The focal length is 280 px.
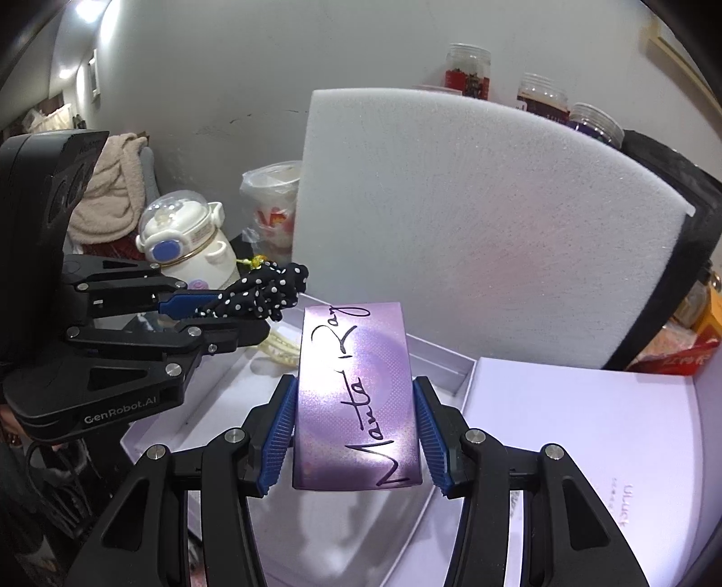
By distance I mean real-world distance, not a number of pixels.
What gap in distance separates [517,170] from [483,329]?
5.06 inches

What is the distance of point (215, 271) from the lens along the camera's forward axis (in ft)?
0.772

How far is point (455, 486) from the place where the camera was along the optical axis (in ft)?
0.206

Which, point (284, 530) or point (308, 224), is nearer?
point (284, 530)

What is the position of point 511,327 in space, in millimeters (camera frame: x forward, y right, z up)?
(195, 123, -15)

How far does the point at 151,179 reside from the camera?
65.4 cm

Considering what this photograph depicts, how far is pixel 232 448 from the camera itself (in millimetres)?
70

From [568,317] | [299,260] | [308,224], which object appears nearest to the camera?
[568,317]

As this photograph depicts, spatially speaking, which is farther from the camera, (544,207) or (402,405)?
(544,207)

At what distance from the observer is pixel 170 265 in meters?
0.207

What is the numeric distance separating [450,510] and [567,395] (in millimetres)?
115

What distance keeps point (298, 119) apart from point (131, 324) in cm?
46.2

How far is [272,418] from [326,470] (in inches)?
1.18

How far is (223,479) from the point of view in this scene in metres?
0.057

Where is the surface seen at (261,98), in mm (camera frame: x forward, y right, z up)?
(440, -201, 446)

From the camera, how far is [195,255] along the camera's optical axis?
216 mm

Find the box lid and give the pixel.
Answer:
(587,428)

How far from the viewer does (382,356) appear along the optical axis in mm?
121
